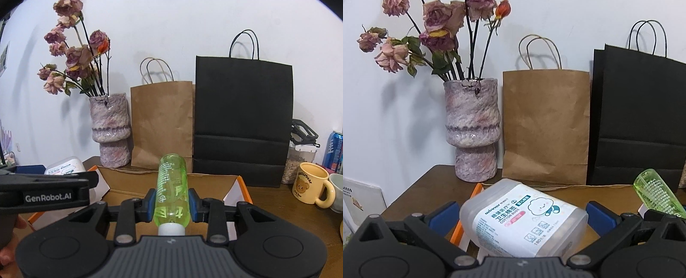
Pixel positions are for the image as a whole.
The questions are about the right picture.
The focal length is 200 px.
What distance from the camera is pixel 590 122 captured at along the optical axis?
45.8 cm

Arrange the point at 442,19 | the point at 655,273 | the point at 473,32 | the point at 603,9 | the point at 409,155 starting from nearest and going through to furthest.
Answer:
the point at 655,273 → the point at 442,19 → the point at 473,32 → the point at 603,9 → the point at 409,155

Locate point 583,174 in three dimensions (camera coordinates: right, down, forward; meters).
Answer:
(0.165, 0.085, 0.448)

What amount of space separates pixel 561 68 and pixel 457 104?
10.59 inches

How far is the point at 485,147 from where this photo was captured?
18.18 inches

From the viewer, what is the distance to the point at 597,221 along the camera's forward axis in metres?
0.11

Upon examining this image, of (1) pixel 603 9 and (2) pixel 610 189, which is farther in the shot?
(1) pixel 603 9

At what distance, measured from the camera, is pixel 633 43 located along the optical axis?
1.361 feet

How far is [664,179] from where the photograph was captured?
379 mm

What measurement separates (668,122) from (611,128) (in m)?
0.15

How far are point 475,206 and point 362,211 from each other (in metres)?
1.05

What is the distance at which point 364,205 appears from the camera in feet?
2.46

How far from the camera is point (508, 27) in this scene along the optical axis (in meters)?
0.46

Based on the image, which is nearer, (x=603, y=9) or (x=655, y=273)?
(x=655, y=273)

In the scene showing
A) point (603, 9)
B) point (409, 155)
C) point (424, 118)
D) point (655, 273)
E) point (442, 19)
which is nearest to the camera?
point (655, 273)

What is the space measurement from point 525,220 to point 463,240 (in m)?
0.13

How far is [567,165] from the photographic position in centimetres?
45.0

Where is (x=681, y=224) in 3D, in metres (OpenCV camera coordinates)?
(0.083, 0.040, 0.064)

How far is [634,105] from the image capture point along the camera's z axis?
362 mm

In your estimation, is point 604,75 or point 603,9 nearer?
point 604,75

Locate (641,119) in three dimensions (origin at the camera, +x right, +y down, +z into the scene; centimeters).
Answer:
(27.3, -4.8, 36.5)

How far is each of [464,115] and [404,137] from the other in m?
0.34

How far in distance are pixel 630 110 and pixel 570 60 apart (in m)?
0.20
